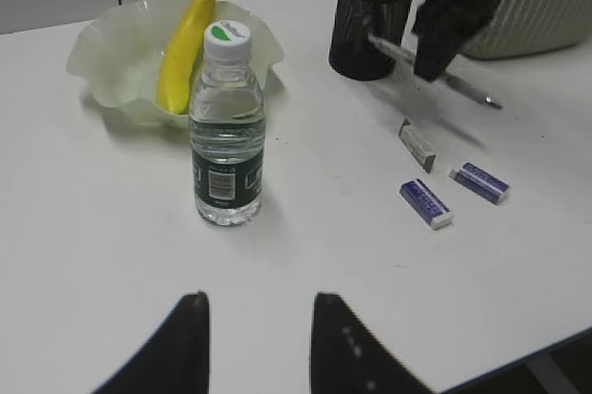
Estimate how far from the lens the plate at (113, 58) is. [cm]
58.1 cm.
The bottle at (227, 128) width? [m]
0.056 m.
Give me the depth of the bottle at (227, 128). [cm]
37.9 cm.
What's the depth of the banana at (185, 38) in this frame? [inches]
22.3 in.
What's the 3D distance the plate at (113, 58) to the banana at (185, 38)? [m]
0.084 m.
